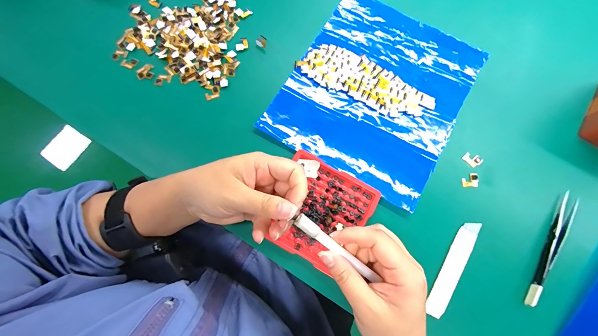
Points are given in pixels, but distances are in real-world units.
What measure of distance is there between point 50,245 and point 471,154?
0.426 metres

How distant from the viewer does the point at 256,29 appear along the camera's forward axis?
0.342 metres

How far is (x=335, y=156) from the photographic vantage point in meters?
0.302

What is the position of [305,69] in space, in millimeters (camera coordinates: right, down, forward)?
(8, -118, 326)

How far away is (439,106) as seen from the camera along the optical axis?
316 millimetres

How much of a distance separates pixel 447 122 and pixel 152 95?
0.347 meters

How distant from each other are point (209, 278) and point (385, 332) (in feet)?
0.593

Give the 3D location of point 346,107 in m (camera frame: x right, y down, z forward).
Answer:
(0.056, -0.071, 0.320)

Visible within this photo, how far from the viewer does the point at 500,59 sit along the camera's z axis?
0.332 metres

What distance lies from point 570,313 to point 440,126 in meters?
0.219

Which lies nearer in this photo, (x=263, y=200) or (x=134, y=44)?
(x=263, y=200)

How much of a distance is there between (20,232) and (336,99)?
0.338 meters

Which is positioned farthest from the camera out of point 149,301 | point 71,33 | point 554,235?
point 71,33

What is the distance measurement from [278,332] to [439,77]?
341 millimetres

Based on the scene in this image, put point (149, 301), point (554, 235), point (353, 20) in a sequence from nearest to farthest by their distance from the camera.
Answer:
1. point (149, 301)
2. point (554, 235)
3. point (353, 20)

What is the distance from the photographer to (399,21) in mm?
350

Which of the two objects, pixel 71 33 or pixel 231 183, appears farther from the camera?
pixel 71 33

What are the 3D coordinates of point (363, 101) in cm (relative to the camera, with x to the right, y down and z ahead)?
(7.5, -7.8, 31.9)

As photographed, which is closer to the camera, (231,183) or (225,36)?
(231,183)

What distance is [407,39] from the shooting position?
33.9 centimetres

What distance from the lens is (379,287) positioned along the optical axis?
21.4cm

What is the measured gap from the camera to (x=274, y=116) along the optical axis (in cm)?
31.2

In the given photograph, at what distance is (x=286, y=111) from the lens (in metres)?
0.316
